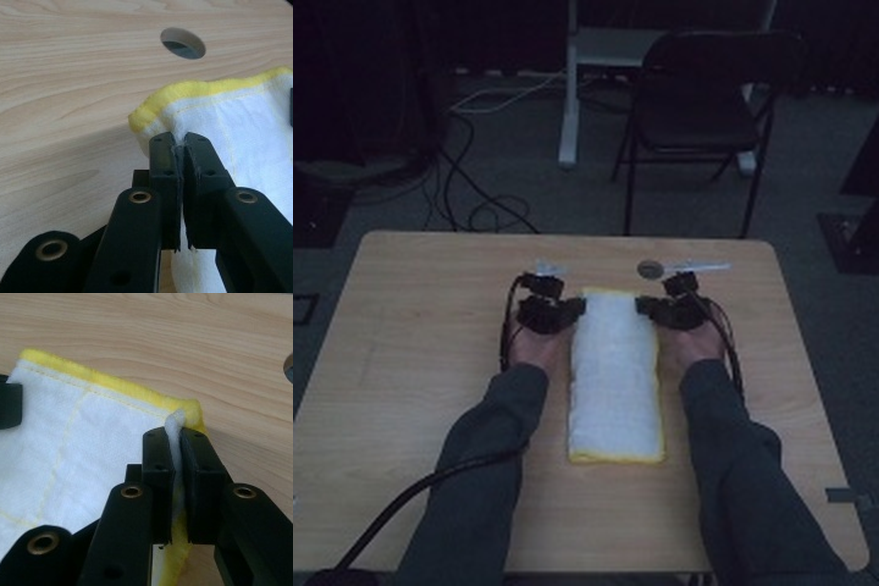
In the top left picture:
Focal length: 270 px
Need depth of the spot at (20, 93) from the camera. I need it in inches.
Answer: about 7.4 in
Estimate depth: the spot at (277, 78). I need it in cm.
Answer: about 14.5 cm
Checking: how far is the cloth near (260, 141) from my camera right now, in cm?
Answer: about 13.0 cm
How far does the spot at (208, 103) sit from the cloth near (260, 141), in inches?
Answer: about 1.3 in
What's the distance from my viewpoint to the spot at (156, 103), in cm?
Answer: about 11.3 cm
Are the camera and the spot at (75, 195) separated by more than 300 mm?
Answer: no
